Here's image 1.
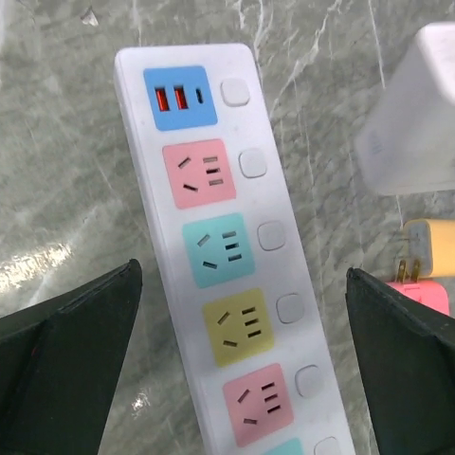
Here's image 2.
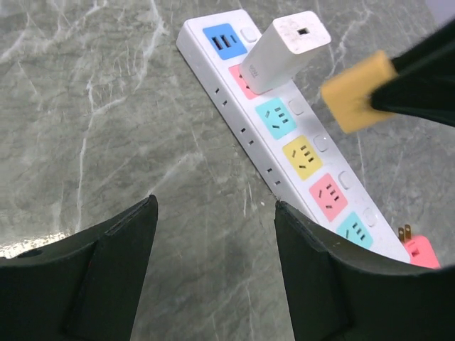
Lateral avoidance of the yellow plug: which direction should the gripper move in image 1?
left
